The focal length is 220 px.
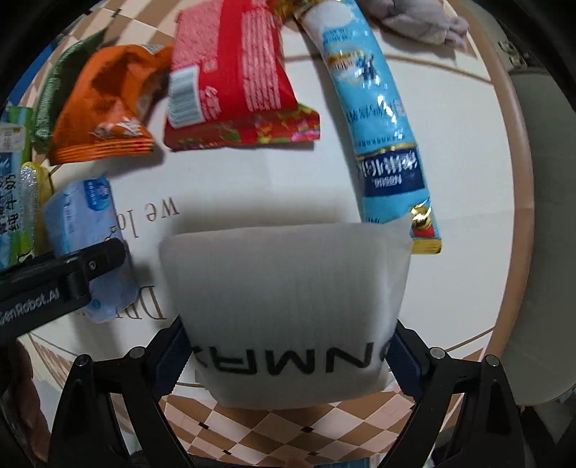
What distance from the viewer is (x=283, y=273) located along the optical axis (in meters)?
0.068

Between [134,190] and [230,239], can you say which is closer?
[230,239]

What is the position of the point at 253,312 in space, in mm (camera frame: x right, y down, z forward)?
(-11, 22, 71)

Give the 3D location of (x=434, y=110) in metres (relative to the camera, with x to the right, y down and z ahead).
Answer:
(0.080, -0.073, 0.084)

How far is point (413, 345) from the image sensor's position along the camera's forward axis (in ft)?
0.236

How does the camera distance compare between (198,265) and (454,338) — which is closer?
(198,265)

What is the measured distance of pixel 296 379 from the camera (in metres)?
0.078

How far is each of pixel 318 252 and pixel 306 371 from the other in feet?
0.159

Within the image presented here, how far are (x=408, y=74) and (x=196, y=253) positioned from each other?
0.446ft

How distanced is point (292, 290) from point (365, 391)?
6.5 centimetres

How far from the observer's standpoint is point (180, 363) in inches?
3.03

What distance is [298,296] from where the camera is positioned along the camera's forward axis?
0.069 metres

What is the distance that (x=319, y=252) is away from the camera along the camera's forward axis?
0.067m

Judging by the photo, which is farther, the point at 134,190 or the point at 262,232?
the point at 134,190

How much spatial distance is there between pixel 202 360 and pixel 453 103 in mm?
185

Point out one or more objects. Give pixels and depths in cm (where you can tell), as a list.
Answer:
- white foam pouch (284, 295): 6.9 cm
- long light-blue packet (377, 118)
- red bag (230, 72)
- grey cloth (414, 18)

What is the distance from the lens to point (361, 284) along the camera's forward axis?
68 millimetres

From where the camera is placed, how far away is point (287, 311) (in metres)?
0.070
